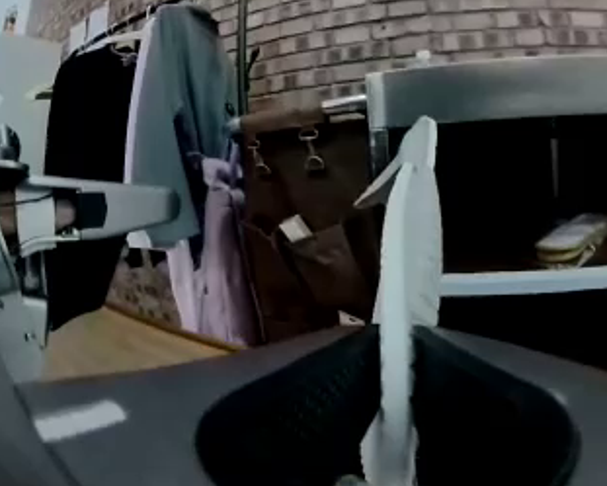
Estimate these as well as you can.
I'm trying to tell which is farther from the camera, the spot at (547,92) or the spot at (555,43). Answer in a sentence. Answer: Looking at the spot at (547,92) and the spot at (555,43), the one further back is the spot at (555,43).
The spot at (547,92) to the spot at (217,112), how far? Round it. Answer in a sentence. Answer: The Euclidean distance from the spot at (547,92) to the spot at (217,112) measures 75cm.
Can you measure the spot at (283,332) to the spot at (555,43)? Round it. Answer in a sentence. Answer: distance from the spot at (283,332) to the spot at (555,43) is roughly 99cm
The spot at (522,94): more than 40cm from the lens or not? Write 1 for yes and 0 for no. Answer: 0
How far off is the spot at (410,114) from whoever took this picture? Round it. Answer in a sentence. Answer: The z-distance from the camera to the spot at (410,114) is 32cm.
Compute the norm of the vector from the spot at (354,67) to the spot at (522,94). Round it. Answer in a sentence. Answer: The spot at (354,67) and the spot at (522,94) sit about 62cm from each other.
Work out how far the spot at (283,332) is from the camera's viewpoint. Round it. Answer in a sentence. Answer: The camera is separated from the spot at (283,332) by 58cm.
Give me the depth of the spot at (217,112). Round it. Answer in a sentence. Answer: In this image, the depth of the spot at (217,112) is roughly 75cm.
